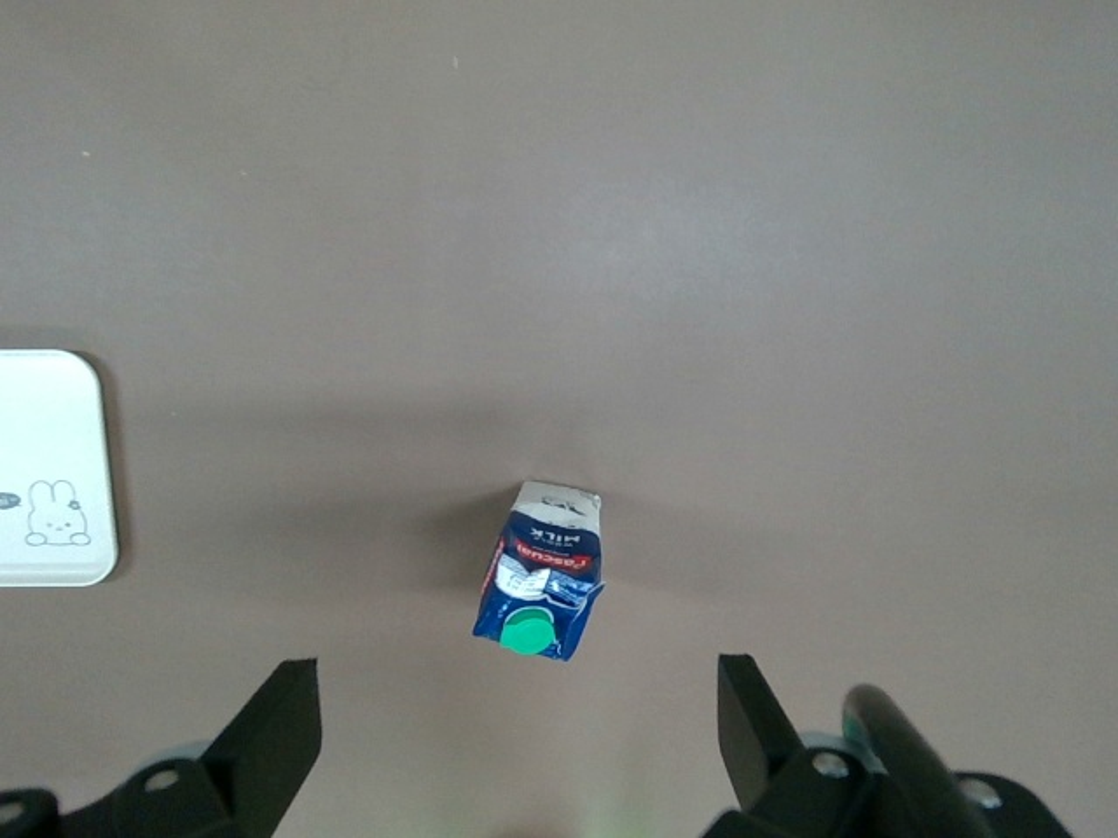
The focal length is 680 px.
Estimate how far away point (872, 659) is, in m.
0.652
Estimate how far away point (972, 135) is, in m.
0.572
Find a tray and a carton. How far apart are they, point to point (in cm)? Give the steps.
Tray: at (53, 419), depth: about 61.1 cm
Carton: at (544, 596), depth: about 43.2 cm
Gap across the image: about 46.7 cm
Depth gap = 61.1 - 43.2 = 17.9 cm
Straight-line distance = sqrt(gap across the image^2 + depth gap^2) = sqrt(46.7^2 + 17.9^2) = 50.0 cm
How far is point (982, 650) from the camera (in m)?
0.650
